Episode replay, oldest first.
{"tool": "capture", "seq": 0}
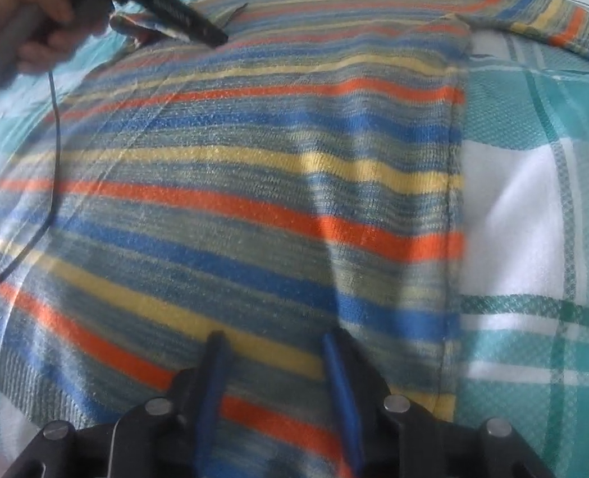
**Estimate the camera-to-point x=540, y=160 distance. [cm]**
11.3 centimetres

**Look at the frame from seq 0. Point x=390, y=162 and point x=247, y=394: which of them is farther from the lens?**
Point x=390, y=162

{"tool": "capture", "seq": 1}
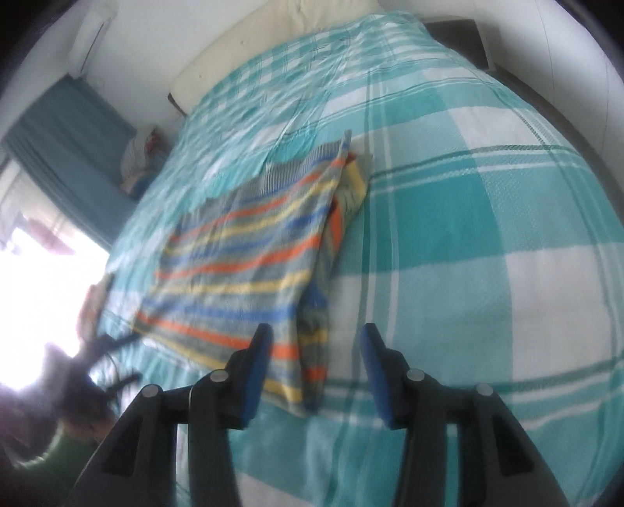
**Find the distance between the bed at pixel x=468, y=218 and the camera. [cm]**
12.0 centimetres

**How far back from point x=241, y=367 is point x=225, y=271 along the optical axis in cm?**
16.1 centimetres

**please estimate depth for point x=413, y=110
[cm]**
19.3 centimetres

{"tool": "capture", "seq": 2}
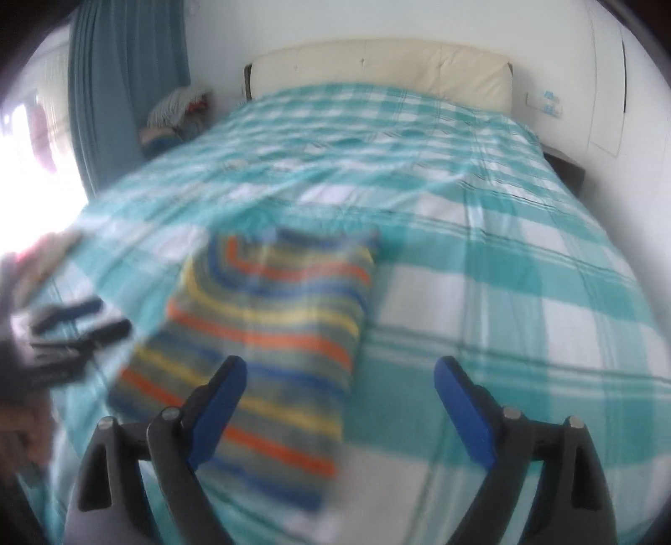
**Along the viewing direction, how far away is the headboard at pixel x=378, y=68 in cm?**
96.6 centimetres

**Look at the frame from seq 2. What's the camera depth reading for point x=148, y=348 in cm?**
16.2 centimetres

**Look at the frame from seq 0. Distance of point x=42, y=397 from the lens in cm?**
10.9 centimetres

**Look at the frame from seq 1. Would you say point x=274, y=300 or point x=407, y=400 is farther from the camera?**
Point x=274, y=300

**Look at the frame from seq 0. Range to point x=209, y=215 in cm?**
13.4 centimetres

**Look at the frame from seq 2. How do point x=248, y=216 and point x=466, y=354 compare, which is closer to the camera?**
Point x=466, y=354

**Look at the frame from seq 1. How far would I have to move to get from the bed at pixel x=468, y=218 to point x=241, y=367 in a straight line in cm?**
14.2 centimetres

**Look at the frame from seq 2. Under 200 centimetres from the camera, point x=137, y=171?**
Yep

